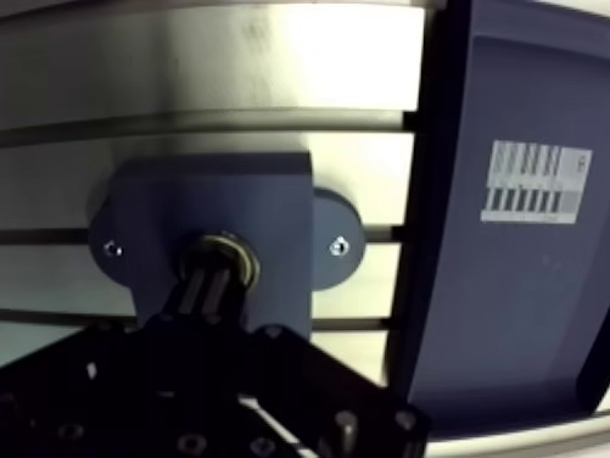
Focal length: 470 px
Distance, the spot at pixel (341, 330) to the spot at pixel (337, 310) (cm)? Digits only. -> 1.5
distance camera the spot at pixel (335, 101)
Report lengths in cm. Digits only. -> 17.1
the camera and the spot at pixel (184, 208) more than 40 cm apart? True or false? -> false
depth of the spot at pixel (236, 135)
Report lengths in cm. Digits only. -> 17.8
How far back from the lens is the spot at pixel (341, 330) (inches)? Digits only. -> 8.9
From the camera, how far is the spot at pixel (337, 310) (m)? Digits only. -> 0.217
